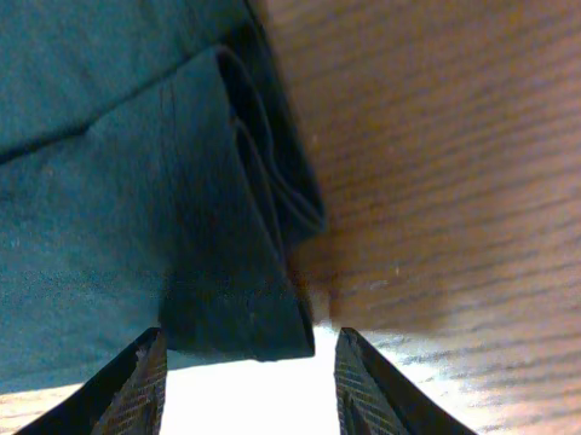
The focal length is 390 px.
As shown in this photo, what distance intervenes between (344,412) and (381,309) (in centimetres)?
2.8

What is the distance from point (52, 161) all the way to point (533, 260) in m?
0.12

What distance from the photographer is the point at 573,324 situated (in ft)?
0.33

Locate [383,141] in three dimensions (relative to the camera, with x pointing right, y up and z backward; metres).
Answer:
(0.022, 0.018, -0.097)

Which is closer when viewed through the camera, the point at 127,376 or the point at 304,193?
the point at 127,376

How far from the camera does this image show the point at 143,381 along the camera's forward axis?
0.07m

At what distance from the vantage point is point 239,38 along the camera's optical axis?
9.4 cm

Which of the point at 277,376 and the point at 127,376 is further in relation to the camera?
the point at 277,376

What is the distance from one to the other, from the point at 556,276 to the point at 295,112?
7.2 centimetres

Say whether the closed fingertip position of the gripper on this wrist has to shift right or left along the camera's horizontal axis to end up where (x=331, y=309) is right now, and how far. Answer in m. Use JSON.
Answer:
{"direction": "right", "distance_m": 0.020}

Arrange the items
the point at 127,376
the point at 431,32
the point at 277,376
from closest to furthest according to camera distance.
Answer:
the point at 127,376 → the point at 431,32 → the point at 277,376

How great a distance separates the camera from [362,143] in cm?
9.7

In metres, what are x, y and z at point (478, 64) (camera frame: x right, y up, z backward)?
(0.041, 0.034, -0.091)

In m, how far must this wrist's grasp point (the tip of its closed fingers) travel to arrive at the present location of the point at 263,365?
0.02

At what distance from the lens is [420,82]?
9.3 centimetres

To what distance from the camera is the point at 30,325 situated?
106mm

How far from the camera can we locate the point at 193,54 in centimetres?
9.7

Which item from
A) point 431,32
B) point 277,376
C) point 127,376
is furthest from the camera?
point 277,376

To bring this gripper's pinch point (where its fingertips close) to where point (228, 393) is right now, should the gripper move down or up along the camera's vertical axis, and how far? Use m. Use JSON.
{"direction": "down", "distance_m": 0.018}

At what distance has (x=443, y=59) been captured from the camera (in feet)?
0.30

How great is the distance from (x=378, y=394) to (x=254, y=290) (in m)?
0.04

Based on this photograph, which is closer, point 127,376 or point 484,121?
point 127,376

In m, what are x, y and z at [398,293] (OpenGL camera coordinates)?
(0.027, -0.019, -0.103)

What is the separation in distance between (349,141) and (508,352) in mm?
65

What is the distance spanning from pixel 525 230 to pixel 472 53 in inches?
1.66

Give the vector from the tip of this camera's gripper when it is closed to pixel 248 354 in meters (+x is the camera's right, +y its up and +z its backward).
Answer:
(-0.001, -0.002, -0.009)

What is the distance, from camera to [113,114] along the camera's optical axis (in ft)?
0.33
